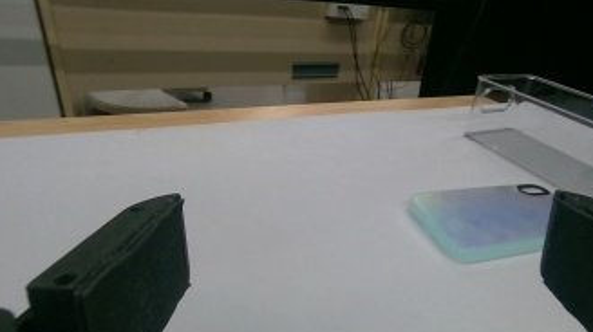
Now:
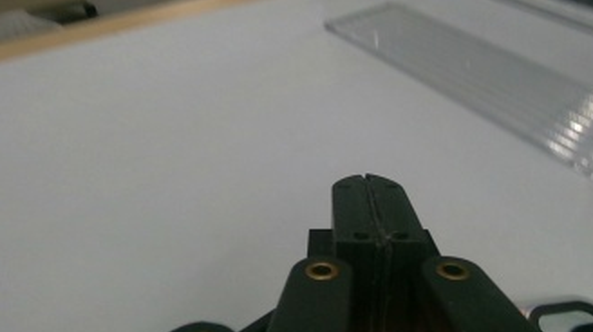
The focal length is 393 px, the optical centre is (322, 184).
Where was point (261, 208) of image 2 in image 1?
[456, 230]
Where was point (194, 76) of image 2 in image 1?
[384, 150]
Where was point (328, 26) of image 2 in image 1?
[468, 135]
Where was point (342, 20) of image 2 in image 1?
[478, 133]
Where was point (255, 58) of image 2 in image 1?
[422, 146]
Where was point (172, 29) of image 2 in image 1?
[357, 119]
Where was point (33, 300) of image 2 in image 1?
[335, 246]
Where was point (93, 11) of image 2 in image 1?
[208, 98]
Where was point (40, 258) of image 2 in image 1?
[330, 228]
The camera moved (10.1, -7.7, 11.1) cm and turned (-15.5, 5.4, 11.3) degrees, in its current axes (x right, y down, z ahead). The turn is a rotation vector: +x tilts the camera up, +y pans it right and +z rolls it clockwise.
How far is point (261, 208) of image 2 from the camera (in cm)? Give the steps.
In image 1: (456, 230)
Lens distortion: small
Corrected for the turn = (456, 230) rotated by (15.5, -5.4, -11.3) degrees = (413, 100)
Parallax in x = 413 - 261 = 152 px
Pixels from centre = 413 - 322 = 91 px
Depth = (focal length * move right - pixels from centre * move ahead) / parallax = (393 * 10.1 - 91 * 11.1) / 152 = (3969.3 - 1010.1) / 152 = 2959.2 / 152 = 19.5 cm
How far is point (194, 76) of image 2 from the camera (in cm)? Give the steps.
In image 1: (384, 150)
Lens distortion: small
Corrected for the turn = (384, 150) rotated by (15.5, -5.4, -11.3) degrees = (330, 30)
Parallax in x = 330 - 194 = 136 px
Pixels from centre = 330 - 322 = 8 px
Depth = (focal length * move right - pixels from centre * move ahead) / parallax = (393 * 10.1 - 8 * 11.1) / 136 = (3969.3 - 88.8) / 136 = 3880.5 / 136 = 28.5 cm
